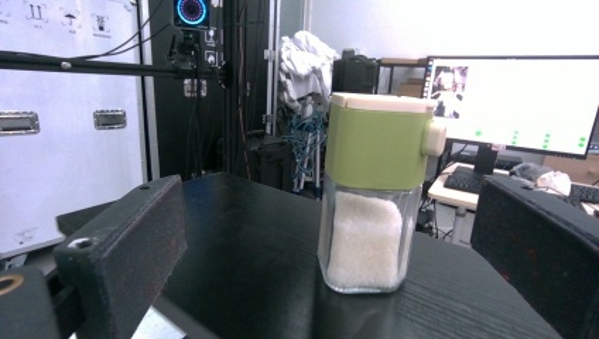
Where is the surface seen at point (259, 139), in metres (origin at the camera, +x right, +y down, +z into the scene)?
(-0.279, -0.220, 2.186)

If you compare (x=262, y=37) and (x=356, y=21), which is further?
(x=356, y=21)

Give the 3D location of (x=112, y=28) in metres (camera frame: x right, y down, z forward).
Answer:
(-0.966, -0.732, 1.577)

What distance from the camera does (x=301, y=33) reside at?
111.06 inches

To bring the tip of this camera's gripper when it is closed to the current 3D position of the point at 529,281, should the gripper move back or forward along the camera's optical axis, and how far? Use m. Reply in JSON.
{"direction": "back", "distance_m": 0.038}

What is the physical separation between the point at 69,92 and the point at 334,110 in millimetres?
1781

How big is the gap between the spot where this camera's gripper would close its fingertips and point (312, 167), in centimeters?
238.0

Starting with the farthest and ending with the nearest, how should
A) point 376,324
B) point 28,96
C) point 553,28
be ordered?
point 553,28 → point 28,96 → point 376,324

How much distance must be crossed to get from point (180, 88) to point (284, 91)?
101.7 cm

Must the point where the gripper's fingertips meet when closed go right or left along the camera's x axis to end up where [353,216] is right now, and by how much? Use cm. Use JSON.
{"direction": "right", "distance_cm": 2.5}

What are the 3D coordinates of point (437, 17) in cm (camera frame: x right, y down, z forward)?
(120.5, -132.3, 264.2)

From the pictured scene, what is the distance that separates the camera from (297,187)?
8.060 feet

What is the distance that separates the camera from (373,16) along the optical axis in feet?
9.729

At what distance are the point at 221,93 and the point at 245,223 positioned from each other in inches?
76.84

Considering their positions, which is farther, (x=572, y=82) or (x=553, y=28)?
(x=553, y=28)

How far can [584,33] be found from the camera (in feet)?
6.946

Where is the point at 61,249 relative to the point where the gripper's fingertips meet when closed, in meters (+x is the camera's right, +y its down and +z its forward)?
(-0.054, 0.007, -0.055)

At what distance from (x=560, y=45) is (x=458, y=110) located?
164.2cm

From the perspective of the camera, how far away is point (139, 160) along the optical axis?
5.996 ft

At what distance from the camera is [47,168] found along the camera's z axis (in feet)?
4.893

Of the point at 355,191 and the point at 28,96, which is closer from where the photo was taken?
the point at 355,191

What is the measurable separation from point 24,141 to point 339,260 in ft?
5.838

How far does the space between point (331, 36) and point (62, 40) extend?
8.150ft

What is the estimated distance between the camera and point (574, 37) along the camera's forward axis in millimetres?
2146

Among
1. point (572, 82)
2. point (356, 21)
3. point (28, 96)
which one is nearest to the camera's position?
point (572, 82)

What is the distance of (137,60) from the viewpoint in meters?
1.678

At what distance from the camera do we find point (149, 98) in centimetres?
176.1
